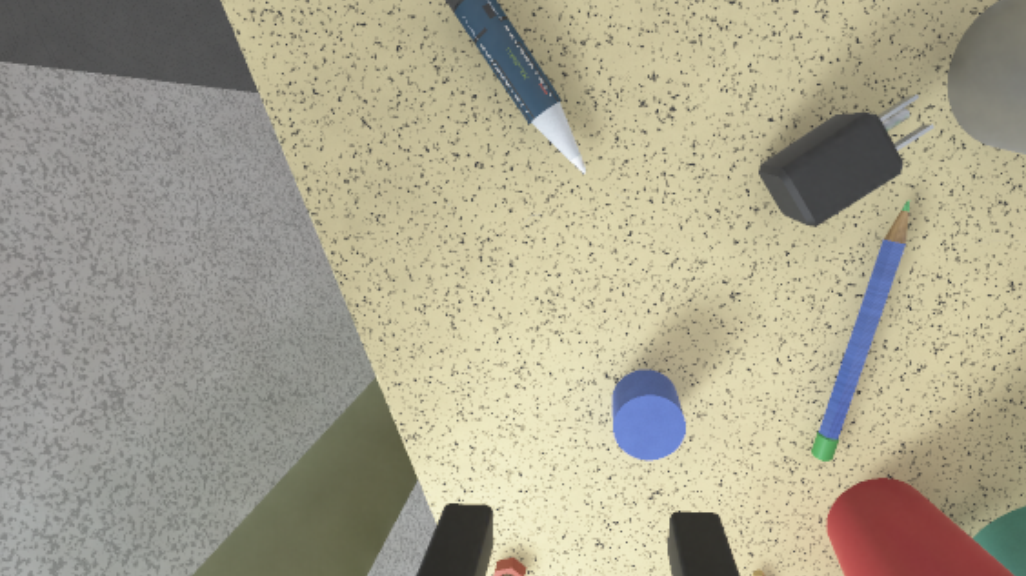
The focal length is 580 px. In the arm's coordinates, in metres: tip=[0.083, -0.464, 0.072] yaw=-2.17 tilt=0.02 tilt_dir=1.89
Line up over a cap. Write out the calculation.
Cap: at (646, 415)
Where the gripper would land: (591, 324)
Gap right in the image ≈ 0.026 m
Gap up in the image ≈ -0.031 m
Image right, in the arm's axes = (cos(yaw), sin(yaw)) = (cos(-2.17), sin(-2.17)) = (-0.564, -0.826)
Image up, in the arm's axes = (-sin(yaw), cos(yaw)) = (0.826, -0.564)
Move = gap right × image right + gap up × image up = 0.026 × (-0.564, -0.826) + (-0.031) × (0.826, -0.564) = (-0.040, -0.004) m
New position = tip + move = (0.083, -0.464) + (-0.040, -0.004) = (0.043, -0.468) m
Length of the move = √((-0.040)² + (-0.004)²) = 0.040 m
Lined up before the move (within 0.02 m)? 0.040 ≥ 0.02, so no
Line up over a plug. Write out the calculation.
Plug: at (837, 164)
Where the gripper would land: (591, 324)
Gap right in the image ≈ 0.088 m
Gap up in the image ≈ 0.077 m
Image right, in the arm's axes = (cos(yaw), sin(yaw)) = (cos(-2.17), sin(-2.17)) = (-0.564, -0.826)
Image up, in the arm's axes = (-sin(yaw), cos(yaw)) = (0.826, -0.564)
Move = gap right × image right + gap up × image up = 0.088 × (-0.564, -0.826) + 0.077 × (0.826, -0.564) = (0.014, -0.116) m
New position = tip + move = (0.083, -0.464) + (0.014, -0.116) = (0.097, -0.580) m
Length of the move = √(0.014² + (-0.116)²) = 0.117 m
Lined up before the move (within 0.02 m)? 0.117 ≥ 0.02, so no
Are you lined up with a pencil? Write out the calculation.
Pencil: at (861, 337)
Where the gripper would land: (591, 324)
Gap right in the image ≈ 0.120 m
Gap up in the image ≈ 0.001 m
Image right, in the arm's axes = (cos(yaw), sin(yaw)) = (cos(-2.17), sin(-2.17)) = (-0.564, -0.826)
Image up, in the arm's axes = (-sin(yaw), cos(yaw)) = (0.826, -0.564)
Move = gap right × image right + gap up × image up = 0.120 × (-0.564, -0.826) + 0.001 × (0.826, -0.564) = (-0.067, -0.100) m
New position = tip + move = (0.083, -0.464) + (-0.067, -0.100) = (0.016, -0.564) m
Length of the move = √((-0.067)² + (-0.100)²) = 0.120 m
Lined up (within 0.02 m)? 0.120 ≥ 0.02, so no
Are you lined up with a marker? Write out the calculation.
Marker: at (510, 60)
Where the gripper would land: (591, 324)
Gap right in the image ≈ -0.034 m
Gap up in the image ≈ 0.112 m
Image right, in the arm's axes = (cos(yaw), sin(yaw)) = (cos(-2.17), sin(-2.17)) = (-0.564, -0.826)
Image up, in the arm's axes = (-sin(yaw), cos(yaw)) = (0.826, -0.564)
Move = gap right × image right + gap up × image up = -0.034 × (-0.564, -0.826) + 0.112 × (0.826, -0.564) = (0.112, -0.035) m
New position = tip + move = (0.083, -0.464) + (0.112, -0.035) = (0.195, -0.499) m
Length of the move = √(0.112² + (-0.035)²) = 0.117 m
Lined up (within 0.02 m)? 0.117 ≥ 0.02, so no
